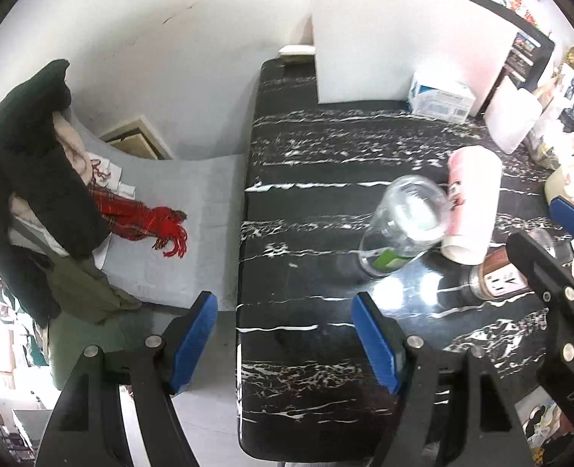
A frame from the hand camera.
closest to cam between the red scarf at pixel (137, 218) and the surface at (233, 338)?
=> That would be the red scarf at pixel (137, 218).
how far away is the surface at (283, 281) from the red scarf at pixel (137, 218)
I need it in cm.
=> Roughly 60cm.
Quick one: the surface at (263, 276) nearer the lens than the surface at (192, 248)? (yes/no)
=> yes
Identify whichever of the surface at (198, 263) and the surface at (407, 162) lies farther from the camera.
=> My answer is the surface at (198, 263).
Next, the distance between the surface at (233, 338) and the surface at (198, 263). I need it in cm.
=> They're about 56cm apart.
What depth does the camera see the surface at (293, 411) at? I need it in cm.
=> About 22cm.
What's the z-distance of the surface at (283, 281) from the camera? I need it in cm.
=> Roughly 28cm.
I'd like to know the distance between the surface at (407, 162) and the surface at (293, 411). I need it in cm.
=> 38cm
